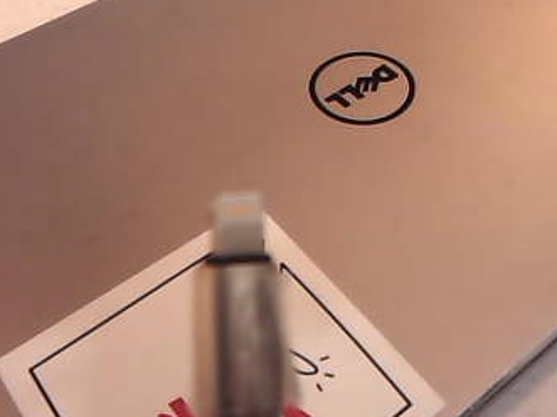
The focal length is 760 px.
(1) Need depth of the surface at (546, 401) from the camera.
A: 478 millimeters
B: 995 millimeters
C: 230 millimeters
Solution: C
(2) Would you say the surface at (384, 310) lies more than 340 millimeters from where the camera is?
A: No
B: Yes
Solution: A
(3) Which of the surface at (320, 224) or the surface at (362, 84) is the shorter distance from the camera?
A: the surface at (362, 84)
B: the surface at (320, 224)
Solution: B
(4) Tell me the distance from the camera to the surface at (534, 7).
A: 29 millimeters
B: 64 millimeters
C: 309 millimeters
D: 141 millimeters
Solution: C
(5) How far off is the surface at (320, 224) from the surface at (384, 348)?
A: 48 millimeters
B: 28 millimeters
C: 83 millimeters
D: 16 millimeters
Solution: A
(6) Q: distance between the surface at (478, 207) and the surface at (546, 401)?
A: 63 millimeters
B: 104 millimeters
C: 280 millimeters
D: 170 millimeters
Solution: A
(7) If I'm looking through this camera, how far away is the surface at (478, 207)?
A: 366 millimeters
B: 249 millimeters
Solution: B
